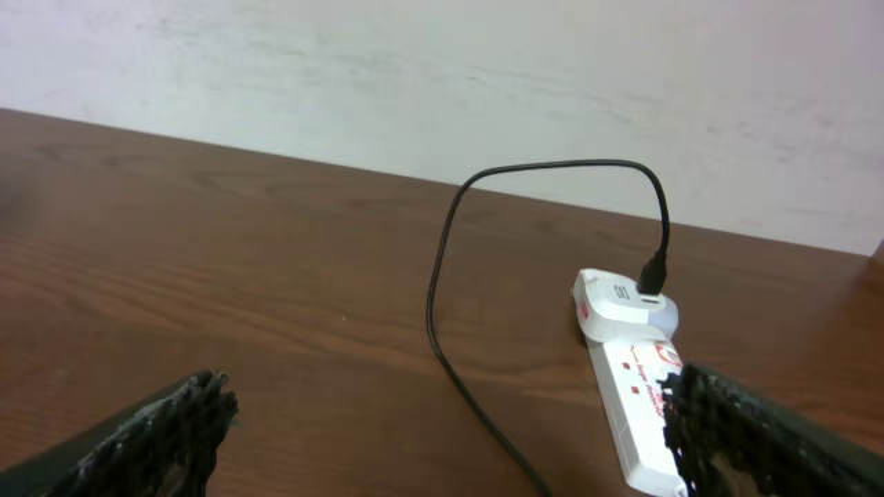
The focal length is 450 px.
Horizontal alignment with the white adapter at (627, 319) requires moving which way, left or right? right
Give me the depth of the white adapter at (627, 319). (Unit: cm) 32.7 cm
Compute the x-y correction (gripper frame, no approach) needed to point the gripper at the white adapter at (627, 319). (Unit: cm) right: 13.8 cm, down: 11.4 cm
